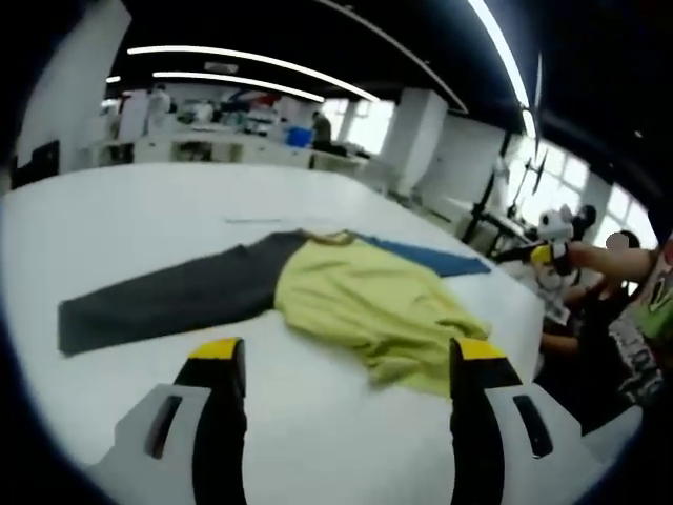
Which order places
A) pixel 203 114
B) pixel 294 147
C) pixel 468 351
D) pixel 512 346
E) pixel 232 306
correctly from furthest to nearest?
pixel 203 114 → pixel 294 147 → pixel 512 346 → pixel 232 306 → pixel 468 351

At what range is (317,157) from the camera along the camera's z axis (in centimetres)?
260.2

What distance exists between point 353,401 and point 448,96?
16.046 ft

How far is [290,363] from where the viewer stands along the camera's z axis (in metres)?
0.19

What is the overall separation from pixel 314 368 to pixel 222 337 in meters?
0.10

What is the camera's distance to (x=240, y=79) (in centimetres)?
413.4

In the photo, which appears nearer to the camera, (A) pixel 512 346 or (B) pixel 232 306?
(B) pixel 232 306

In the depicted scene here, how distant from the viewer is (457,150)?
399.8 cm

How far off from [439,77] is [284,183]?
3.69 m

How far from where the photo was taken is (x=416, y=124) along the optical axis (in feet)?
11.79

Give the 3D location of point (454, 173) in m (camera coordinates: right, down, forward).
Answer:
(2.292, -1.560, 4.105)

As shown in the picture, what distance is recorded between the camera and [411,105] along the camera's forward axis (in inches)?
142.34

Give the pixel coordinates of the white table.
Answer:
(137, 221)

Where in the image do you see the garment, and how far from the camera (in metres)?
(358, 300), 0.305 metres

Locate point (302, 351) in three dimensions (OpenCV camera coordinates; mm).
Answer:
(-44, 107, 209)

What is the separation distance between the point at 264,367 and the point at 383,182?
276.0 cm

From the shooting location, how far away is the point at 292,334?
227 millimetres

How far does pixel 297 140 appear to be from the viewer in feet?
7.74

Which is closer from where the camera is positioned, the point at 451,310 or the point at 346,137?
the point at 451,310
